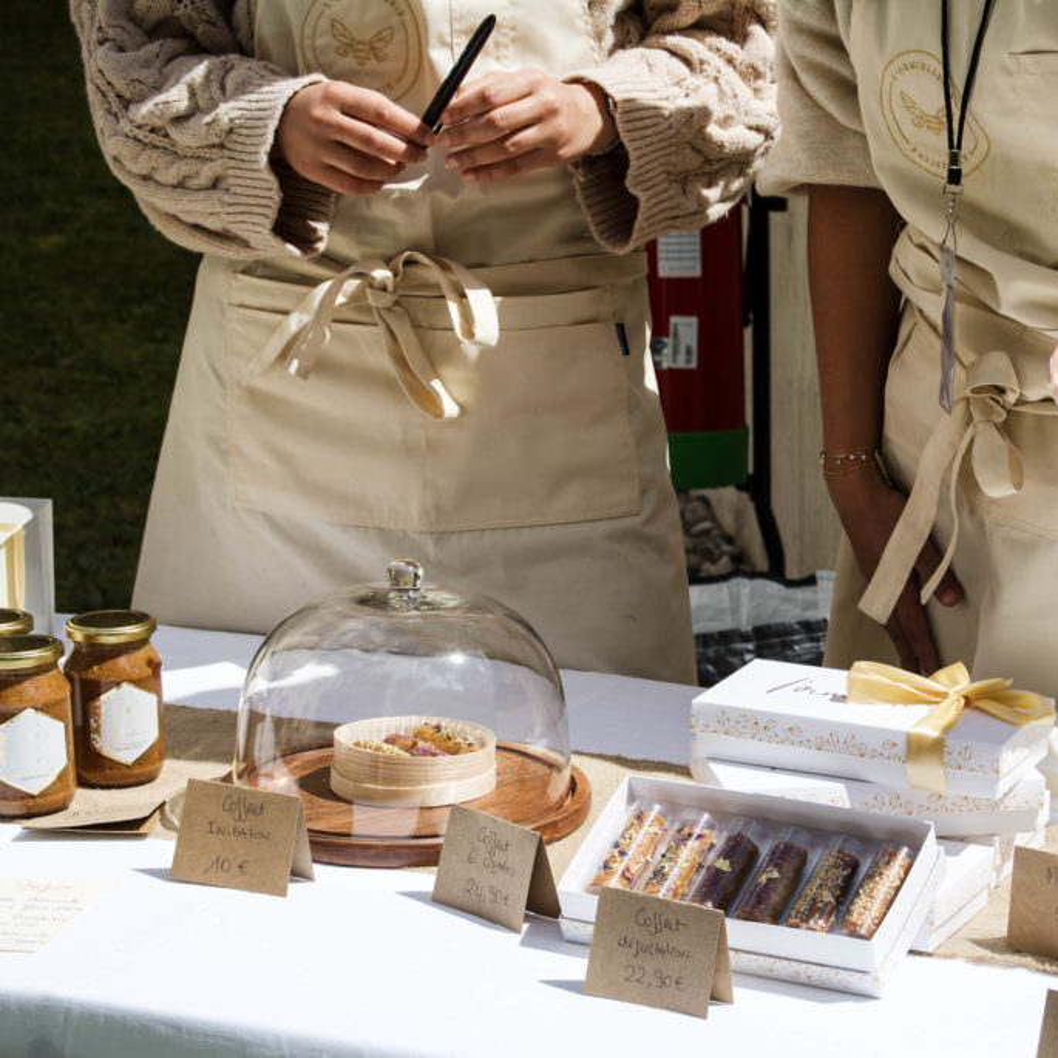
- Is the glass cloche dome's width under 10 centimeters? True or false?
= False.
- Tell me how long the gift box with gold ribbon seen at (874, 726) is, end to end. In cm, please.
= 26
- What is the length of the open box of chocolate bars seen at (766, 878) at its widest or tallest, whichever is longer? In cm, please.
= 23
